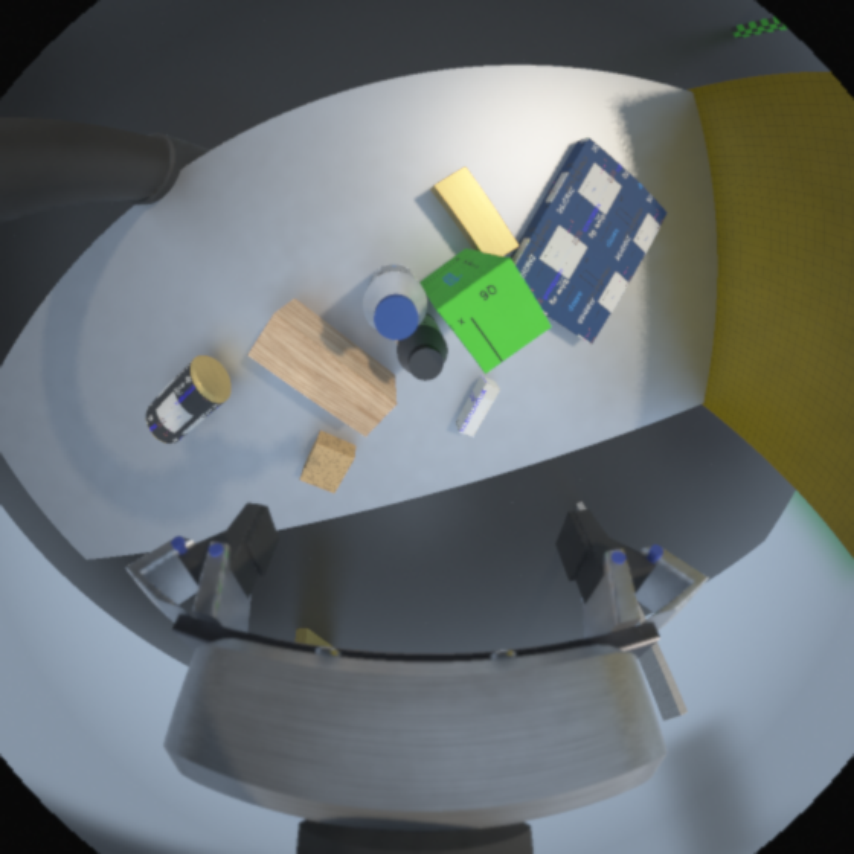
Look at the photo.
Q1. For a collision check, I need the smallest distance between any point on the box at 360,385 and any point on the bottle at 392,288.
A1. about 2.1 in

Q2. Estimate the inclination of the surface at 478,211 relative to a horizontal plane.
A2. about 0 degrees

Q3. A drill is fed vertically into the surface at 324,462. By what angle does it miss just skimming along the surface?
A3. about 90 degrees

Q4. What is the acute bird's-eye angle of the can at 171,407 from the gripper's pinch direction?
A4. about 30 degrees

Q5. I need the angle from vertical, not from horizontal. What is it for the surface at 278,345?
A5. about 90 degrees

